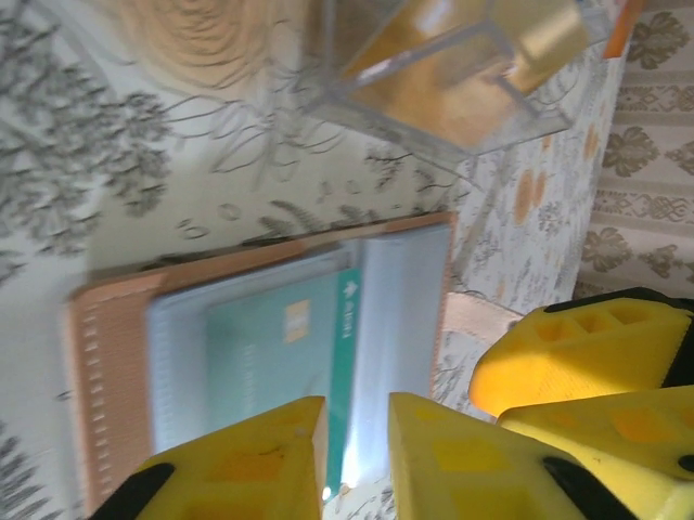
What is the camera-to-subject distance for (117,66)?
7.4 cm

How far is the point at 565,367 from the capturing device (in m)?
0.122

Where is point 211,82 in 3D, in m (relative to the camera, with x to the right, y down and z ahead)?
(-0.029, -0.038, 0.089)

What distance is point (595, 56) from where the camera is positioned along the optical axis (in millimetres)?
378

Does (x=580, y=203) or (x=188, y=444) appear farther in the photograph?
(x=580, y=203)

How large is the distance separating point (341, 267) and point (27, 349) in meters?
0.077

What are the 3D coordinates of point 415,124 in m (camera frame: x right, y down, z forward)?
(0.021, -0.044, 0.135)

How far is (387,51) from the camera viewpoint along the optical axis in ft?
0.339

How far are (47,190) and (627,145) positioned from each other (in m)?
0.678

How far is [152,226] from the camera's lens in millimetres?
85

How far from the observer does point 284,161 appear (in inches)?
4.33

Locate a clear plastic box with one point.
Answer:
(433, 65)

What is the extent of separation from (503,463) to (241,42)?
0.096 meters

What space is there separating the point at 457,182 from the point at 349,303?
0.099 meters

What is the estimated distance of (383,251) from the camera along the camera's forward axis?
0.142m

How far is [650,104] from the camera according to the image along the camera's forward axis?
547 millimetres

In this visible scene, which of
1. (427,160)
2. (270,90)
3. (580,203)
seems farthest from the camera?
(580,203)

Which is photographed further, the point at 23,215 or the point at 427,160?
the point at 427,160
